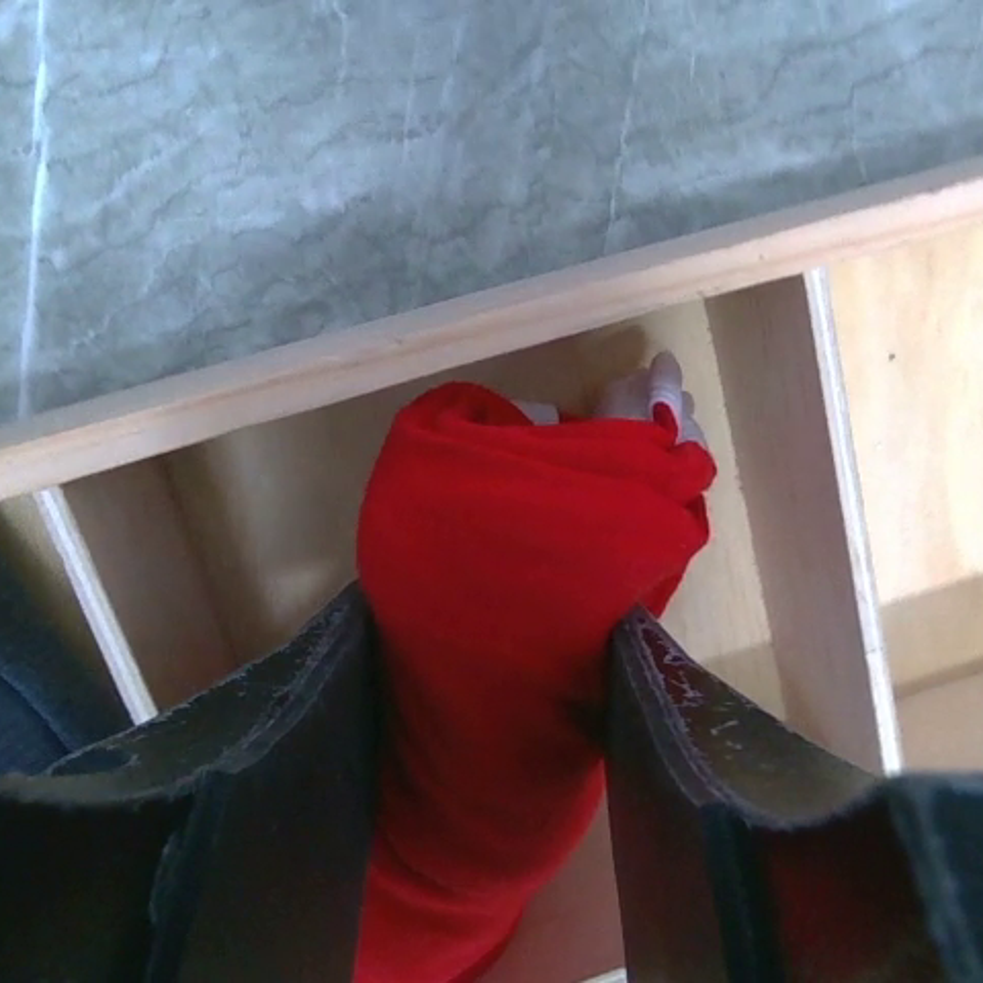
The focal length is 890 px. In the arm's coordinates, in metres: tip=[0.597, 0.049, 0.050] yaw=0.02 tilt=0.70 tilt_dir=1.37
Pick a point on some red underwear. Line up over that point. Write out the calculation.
Red underwear: at (510, 576)
Going straight down, the gripper lands at: (500, 600)
Gap right in the image ≈ -0.002 m
Gap up in the image ≈ 0.013 m
Image right, in the arm's axes = (cos(yaw), sin(yaw)) = (cos(0.02), sin(0.02)) = (1.000, 0.020)
Image up, in the arm's axes = (-sin(yaw), cos(yaw)) = (-0.020, 1.000)
Move = gap right * image right + gap up * image up = -0.002 * (1.000, 0.020) + 0.013 * (-0.020, 1.000) = (-0.002, 0.013) m
Target = tip + move = (0.597, 0.049) + (-0.002, 0.013) = (0.595, 0.062) m
Distance to move = sqrt((-0.002)^2 + 0.013^2) = 0.013 m
Already lined up (within 0.02 m)? 0.013 < 0.02, so yes
